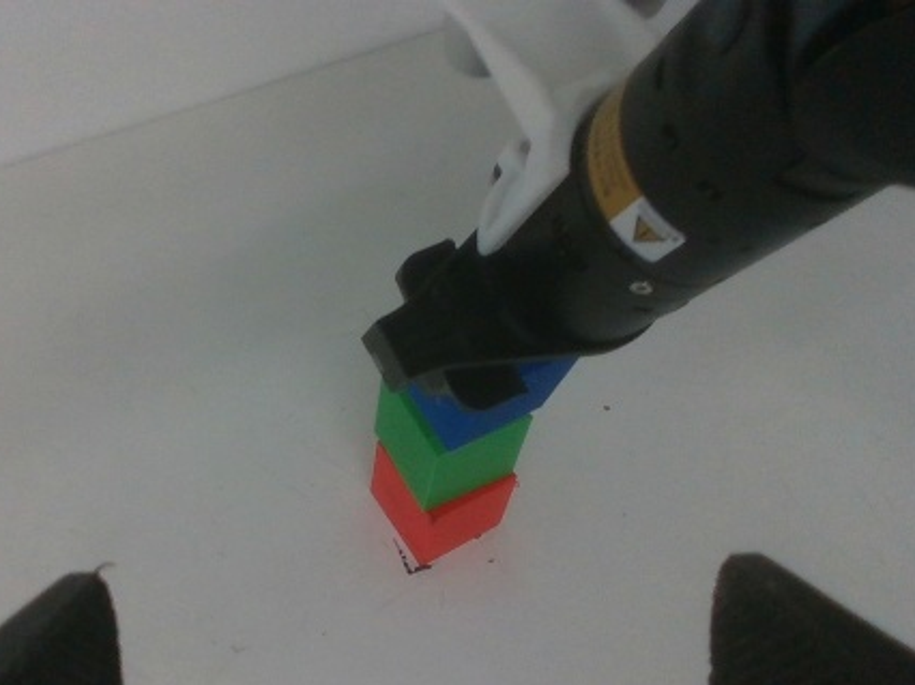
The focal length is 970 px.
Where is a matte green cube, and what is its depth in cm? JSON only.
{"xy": [441, 473], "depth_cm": 43.0}
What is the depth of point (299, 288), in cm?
59.1
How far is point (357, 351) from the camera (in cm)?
56.6
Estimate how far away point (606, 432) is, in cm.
54.3
